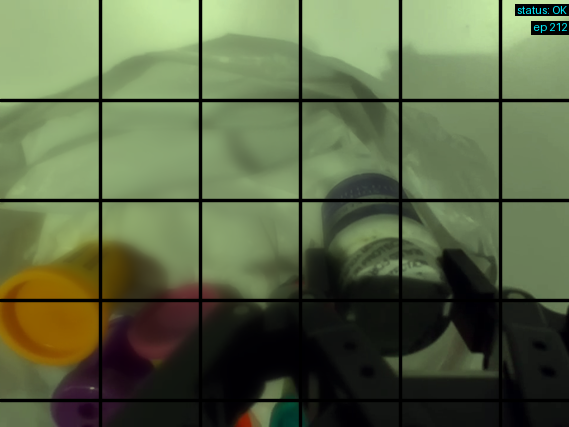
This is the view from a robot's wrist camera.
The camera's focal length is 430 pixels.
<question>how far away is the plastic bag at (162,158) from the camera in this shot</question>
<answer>18.1 centimetres.</answer>
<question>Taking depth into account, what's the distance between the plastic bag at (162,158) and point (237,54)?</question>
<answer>5.4 centimetres.</answer>
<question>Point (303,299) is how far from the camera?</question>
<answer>12.4 centimetres.</answer>
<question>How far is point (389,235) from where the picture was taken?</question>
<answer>14.7 centimetres.</answer>
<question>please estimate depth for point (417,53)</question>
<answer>20.4 centimetres.</answer>
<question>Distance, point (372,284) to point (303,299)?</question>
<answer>2.6 centimetres.</answer>
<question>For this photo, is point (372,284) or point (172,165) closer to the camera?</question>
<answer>Point (372,284).</answer>
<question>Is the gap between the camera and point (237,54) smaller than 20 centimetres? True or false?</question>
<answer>True.</answer>
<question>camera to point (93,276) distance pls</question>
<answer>21.3 centimetres.</answer>
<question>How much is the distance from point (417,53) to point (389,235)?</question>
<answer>10.5 centimetres.</answer>
